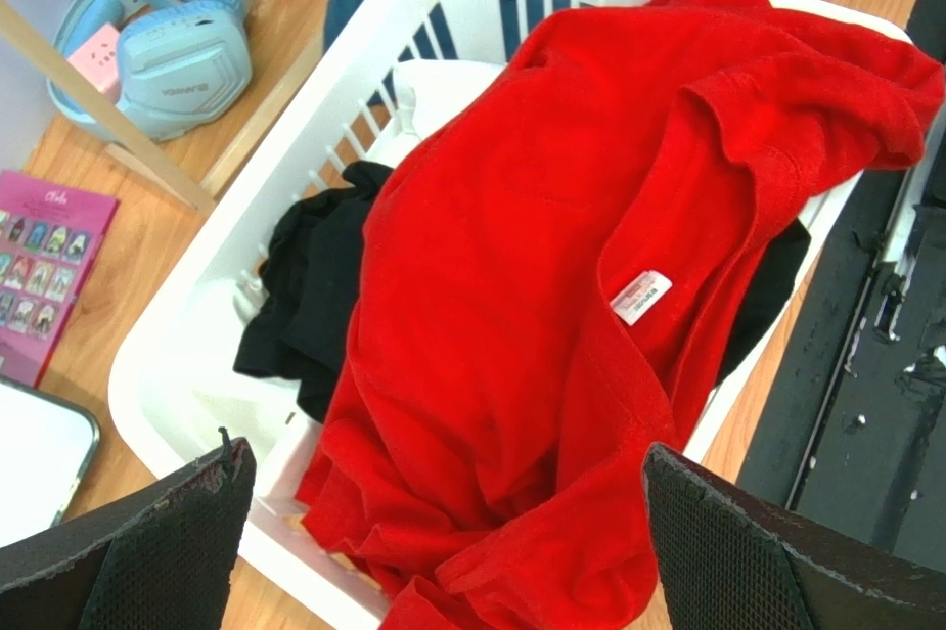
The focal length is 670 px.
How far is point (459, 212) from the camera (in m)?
0.30
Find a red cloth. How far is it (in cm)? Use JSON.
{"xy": [679, 114], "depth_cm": 30.3}
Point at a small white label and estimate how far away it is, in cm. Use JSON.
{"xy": [651, 284], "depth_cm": 29.2}
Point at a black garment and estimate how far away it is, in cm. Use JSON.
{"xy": [765, 298], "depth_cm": 29.5}
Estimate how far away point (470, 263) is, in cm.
29.9
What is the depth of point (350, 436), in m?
0.34
